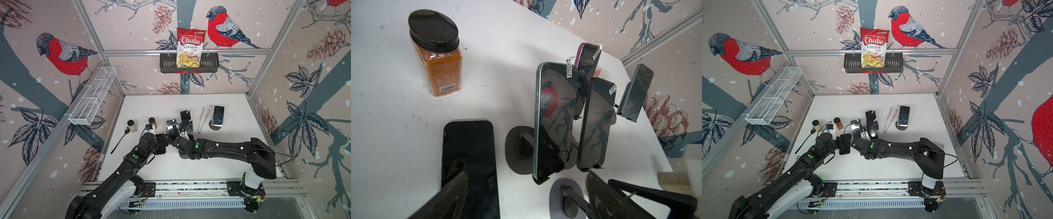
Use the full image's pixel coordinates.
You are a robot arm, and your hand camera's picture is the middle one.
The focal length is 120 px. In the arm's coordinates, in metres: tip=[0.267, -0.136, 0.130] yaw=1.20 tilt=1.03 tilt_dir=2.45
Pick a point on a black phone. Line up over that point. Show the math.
Black phone: at (468, 144)
Spot straight below the gripper: (489, 177)
Error right in the image: about -0.037 m
Error up in the image: about 0.042 m
Image right, in the arm's axes = (cos(yaw), sin(yaw)) = (cos(1.20), sin(1.20)) = (0.362, 0.932)
Image up, in the arm's axes = (-sin(yaw), cos(yaw)) = (-0.932, 0.362)
Move = error right * image right + error up * image up = -0.037 * (0.362, 0.932) + 0.042 * (-0.932, 0.362) = (-0.053, -0.019) m
Target = tip + move = (0.267, -0.136) + (-0.053, -0.019) = (0.214, -0.155) m
Distance to move = sqrt((-0.053)^2 + (-0.019)^2) = 0.056 m
Already lined up (within 0.02 m)? 0.056 >= 0.02, so no
